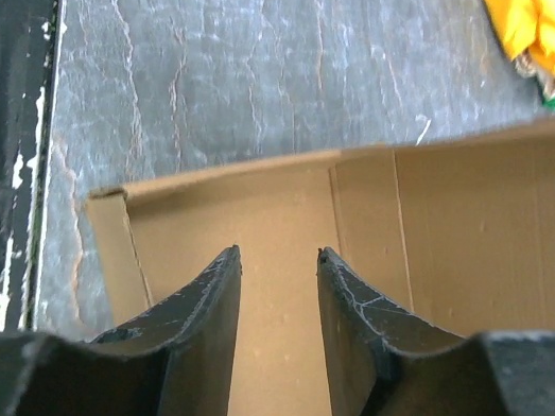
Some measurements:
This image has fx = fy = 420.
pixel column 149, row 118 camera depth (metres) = 0.243
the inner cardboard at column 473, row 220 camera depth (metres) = 0.230
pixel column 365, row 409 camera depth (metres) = 0.064
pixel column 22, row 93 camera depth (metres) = 0.203
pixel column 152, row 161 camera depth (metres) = 0.244
